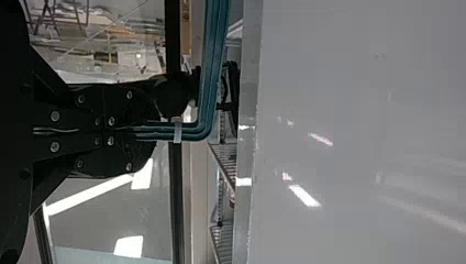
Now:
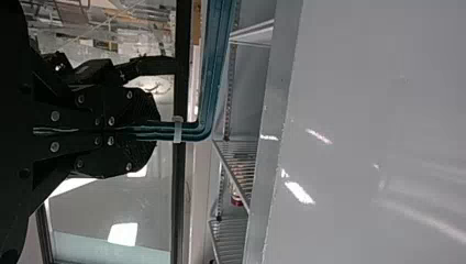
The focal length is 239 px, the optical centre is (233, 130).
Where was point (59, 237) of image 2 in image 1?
[60, 251]
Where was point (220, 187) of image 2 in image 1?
[219, 192]
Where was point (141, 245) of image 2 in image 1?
[145, 257]
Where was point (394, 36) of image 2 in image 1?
[361, 13]
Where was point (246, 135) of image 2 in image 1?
hidden
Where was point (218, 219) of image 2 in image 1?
[219, 224]
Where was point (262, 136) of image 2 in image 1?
[240, 127]
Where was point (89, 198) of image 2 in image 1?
[89, 210]
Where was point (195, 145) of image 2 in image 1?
[191, 151]
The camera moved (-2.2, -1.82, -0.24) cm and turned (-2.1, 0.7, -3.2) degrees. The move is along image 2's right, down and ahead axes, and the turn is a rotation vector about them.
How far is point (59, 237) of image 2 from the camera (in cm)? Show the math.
In image 1: (60, 251)
Lens distortion: small
With the camera's turn undone = (60, 251) rotated by (2.1, -0.7, 3.2) degrees = (52, 231)
Shift in x = 52 - 59 = -7 px, too small to triangulate
Depth by eye ≈ 85.7 cm
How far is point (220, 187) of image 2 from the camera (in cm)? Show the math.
In image 1: (219, 192)
Lens distortion: small
With the camera's turn undone = (219, 192) rotated by (2.1, -0.7, 3.2) degrees = (213, 182)
Shift in x = 213 - 220 = -7 px, too small to triangulate
Depth by eye ≈ 77.1 cm
